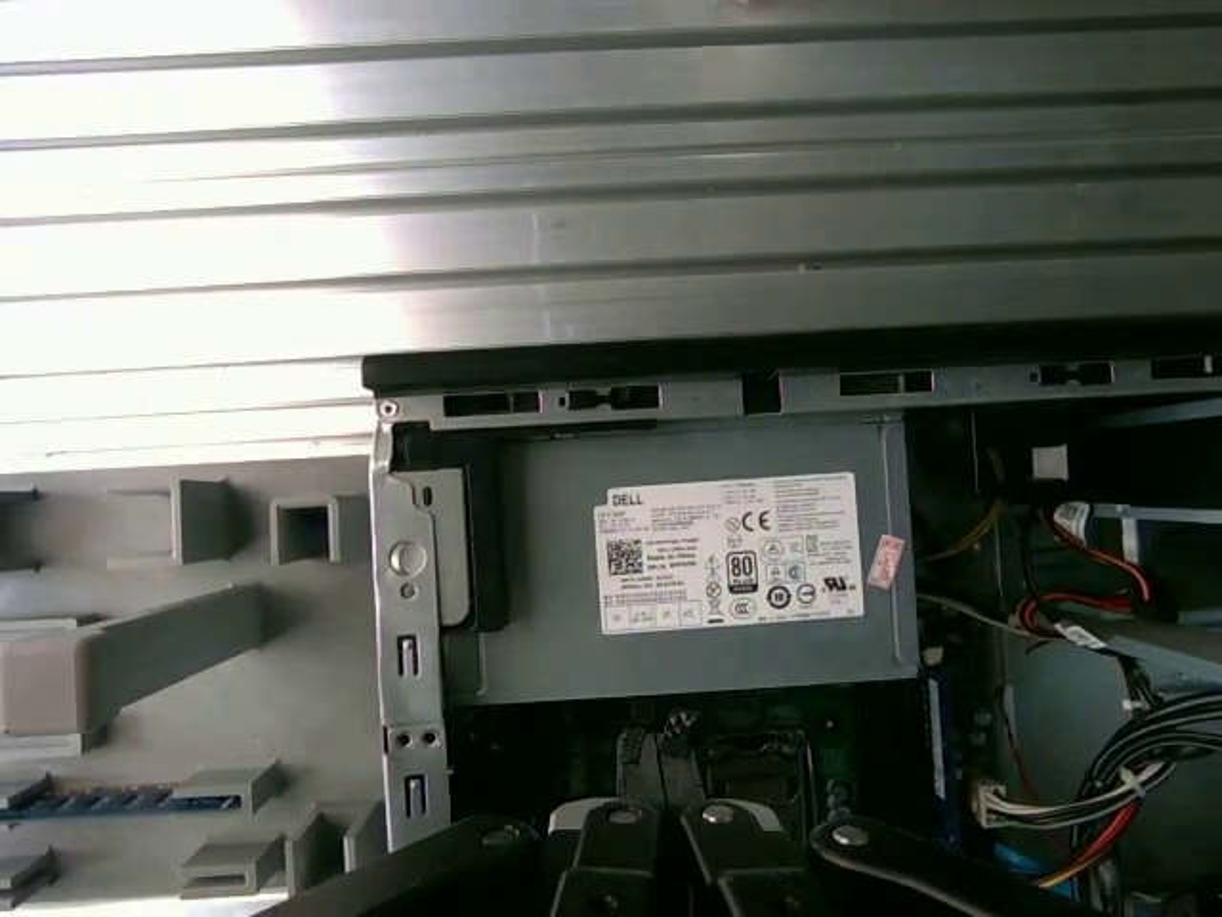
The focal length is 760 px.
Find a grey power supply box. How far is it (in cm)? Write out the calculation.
Pixel: (688, 574)
Endpoints: (504, 567), (910, 543)
Apparent span = sqrt((910 - 504)^2 + (567 - 543)^2) = 407 px
Physical span ≈ 11.9 cm
Distance from the camera = focal length * physical span / apparent span = 760 * 11.9 / 407 = 22.2 cm
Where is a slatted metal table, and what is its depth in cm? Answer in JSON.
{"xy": [613, 190], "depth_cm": 38.3}
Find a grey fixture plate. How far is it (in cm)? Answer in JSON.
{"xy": [115, 660], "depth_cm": 24.6}
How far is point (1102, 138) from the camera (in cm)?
38.8
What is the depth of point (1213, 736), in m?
0.296
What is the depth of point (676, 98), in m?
0.386
